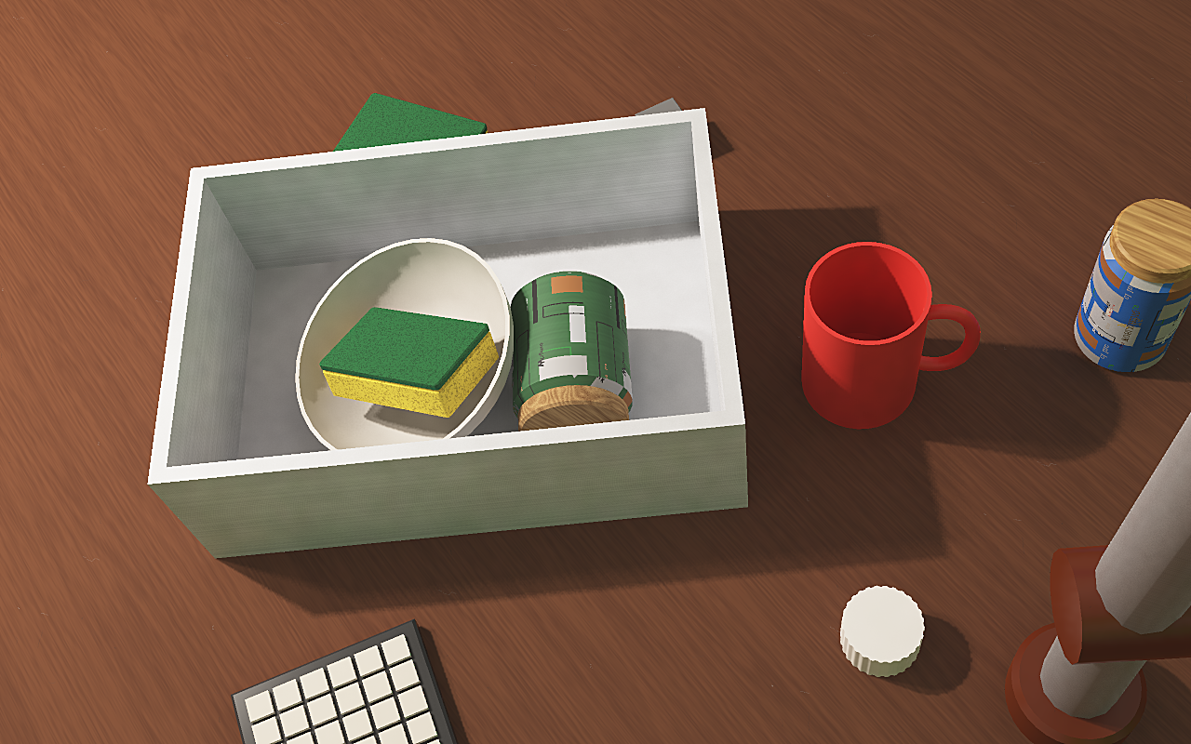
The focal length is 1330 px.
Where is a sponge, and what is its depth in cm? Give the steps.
Pixel: (410, 361)
Endpoints: (331, 350), (485, 373)
Apparent span = √((485 − 331)² + (373 − 350)²) = 156 px
Real span ≈ 11.4 cm
Depth = focal length × real span / apparent span = 1330 × 11.4 / 156 = 97.2 cm
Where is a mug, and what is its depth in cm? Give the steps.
Pixel: (871, 311)
Endpoints: (807, 276), (915, 384)
Apparent span = √((915 − 807)² + (384 − 276)²) = 153 px
Real span ≈ 10.9 cm
Depth = focal length × real span / apparent span = 1330 × 10.9 / 153 = 94.8 cm
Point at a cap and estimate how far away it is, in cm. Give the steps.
Pixel: (881, 631)
Endpoints: (873, 674), (890, 588)
Apparent span = √((890 − 873)² + (674 − 588)²) = 88 px
Real span ≈ 5.5 cm
Depth = focal length × real span / apparent span = 1330 × 5.5 / 88 = 83.1 cm
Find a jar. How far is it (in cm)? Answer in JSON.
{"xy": [1137, 287], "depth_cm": 85.4}
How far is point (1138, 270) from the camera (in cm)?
84.4
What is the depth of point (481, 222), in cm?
103.6
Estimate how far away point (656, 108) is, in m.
1.072
